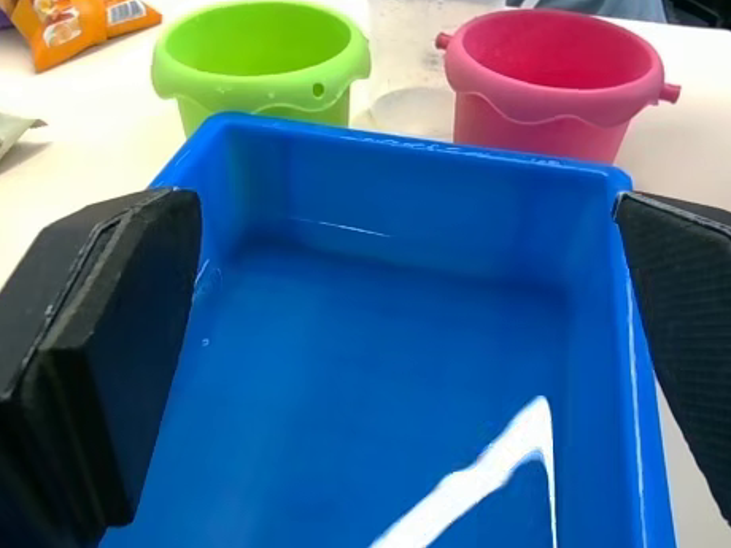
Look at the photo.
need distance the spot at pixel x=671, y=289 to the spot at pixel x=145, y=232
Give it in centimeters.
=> They're about 6.7 cm apart.
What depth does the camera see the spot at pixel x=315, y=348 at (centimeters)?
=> It's roughly 26.5 cm from the lens.
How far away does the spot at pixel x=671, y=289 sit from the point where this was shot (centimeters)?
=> It's 8.1 cm away.
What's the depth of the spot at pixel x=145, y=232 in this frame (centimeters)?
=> I'd estimate 7.2 cm.
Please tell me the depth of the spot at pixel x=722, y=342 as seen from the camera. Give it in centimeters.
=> 7.0 cm, roughly.
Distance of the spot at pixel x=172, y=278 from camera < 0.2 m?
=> yes
